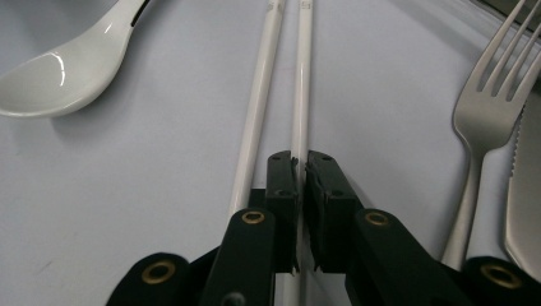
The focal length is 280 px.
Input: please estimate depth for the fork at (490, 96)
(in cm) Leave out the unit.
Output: 12.0
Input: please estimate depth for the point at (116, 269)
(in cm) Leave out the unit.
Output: 10.6
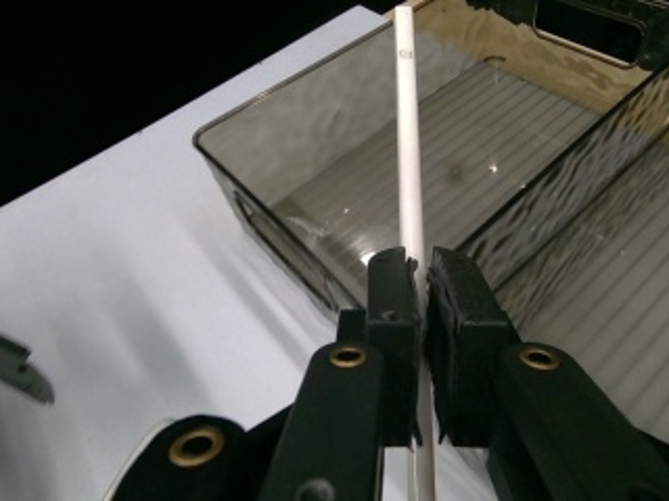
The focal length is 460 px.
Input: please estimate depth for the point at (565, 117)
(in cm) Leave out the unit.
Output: 31.3
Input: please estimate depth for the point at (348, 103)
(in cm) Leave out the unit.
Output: 30.7
